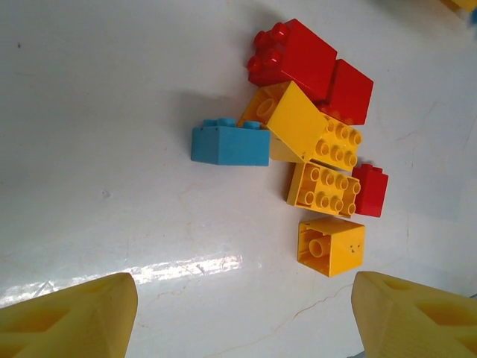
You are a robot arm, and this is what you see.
Query: Pushing the small blue lego @ (220, 143) over toward the yellow brick @ (330, 242): right or left, camera view?
Result: Right.
Query: Suppose the yellow brick @ (330, 242) stays put and the gripper edges left from the camera's view. Does the gap between them shrink?
Result: No.
